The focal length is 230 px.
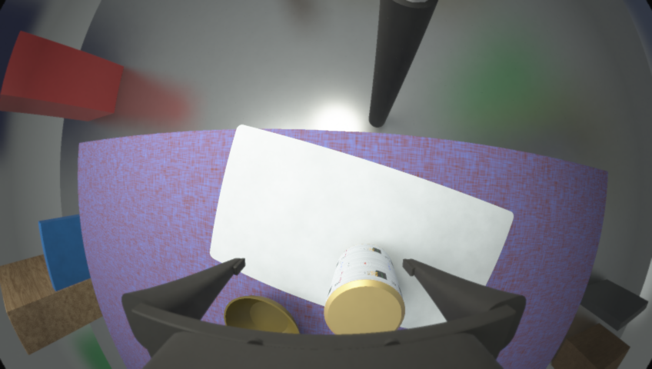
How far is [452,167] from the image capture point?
0.26 m

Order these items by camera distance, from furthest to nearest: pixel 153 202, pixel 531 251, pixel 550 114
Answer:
pixel 550 114 → pixel 153 202 → pixel 531 251

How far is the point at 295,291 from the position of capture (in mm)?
303

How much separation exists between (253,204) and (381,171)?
17.7cm

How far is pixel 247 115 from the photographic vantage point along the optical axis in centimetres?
126.3

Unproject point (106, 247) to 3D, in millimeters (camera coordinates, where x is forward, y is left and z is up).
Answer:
(385, 569, -164)

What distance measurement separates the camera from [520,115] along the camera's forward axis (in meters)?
1.00

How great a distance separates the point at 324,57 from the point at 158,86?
4.392ft

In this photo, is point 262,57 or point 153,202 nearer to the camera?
point 153,202

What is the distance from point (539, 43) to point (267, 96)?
1.99 metres

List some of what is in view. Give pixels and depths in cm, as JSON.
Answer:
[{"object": "bowl", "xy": [259, 315], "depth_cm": 31.1}, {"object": "can", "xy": [364, 293], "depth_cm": 17.6}]

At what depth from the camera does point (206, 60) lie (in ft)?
4.25

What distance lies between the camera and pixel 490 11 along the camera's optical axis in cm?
97.1

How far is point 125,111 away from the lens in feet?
4.79

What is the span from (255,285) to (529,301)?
1.511ft

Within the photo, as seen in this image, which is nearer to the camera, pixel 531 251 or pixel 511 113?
pixel 531 251

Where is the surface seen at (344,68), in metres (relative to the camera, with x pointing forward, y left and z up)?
(1.162, -0.100, 0.646)

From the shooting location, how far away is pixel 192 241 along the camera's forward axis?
12.89 inches
